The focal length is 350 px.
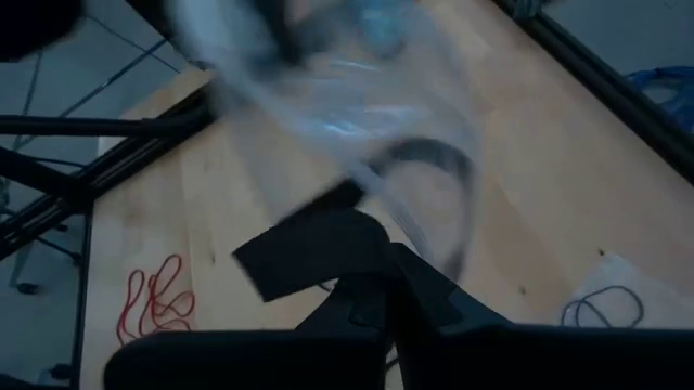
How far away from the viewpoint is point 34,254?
193.7cm

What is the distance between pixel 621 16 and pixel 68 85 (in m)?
3.516

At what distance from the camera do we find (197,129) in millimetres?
592

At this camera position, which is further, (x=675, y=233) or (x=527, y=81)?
(x=527, y=81)

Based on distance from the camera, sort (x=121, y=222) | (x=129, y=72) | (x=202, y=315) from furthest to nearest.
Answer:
(x=129, y=72) → (x=121, y=222) → (x=202, y=315)

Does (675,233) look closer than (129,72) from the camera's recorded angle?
Yes

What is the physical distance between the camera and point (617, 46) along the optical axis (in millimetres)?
1126

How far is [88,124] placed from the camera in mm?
526

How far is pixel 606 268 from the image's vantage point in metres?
0.293

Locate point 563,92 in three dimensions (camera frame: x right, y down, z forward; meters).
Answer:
(0.226, -0.110, 0.370)

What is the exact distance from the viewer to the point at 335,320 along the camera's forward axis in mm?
60

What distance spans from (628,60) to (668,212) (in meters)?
1.096

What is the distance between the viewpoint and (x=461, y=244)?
0.349 meters

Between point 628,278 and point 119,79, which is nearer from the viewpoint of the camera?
point 628,278

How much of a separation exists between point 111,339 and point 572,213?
588 mm

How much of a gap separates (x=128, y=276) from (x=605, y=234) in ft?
1.967

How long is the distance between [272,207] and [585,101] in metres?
0.375

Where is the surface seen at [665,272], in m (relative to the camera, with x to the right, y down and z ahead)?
(0.250, 0.061, 0.277)

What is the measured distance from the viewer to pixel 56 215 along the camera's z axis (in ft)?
2.114

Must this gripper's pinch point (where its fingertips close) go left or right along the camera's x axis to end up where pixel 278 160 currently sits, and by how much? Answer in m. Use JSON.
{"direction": "left", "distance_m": 0.112}

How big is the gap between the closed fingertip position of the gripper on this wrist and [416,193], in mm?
288

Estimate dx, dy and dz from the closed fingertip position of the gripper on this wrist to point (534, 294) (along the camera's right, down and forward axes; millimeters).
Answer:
(151, 67, 198)

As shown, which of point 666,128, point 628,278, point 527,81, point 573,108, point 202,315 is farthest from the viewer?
point 202,315

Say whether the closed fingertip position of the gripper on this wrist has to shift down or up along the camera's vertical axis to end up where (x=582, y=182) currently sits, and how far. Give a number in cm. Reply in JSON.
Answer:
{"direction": "up", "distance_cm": 3.1}

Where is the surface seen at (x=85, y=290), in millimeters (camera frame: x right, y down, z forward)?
(-417, 149, 547)

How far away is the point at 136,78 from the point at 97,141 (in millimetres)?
2018

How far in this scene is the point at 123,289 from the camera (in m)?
0.513
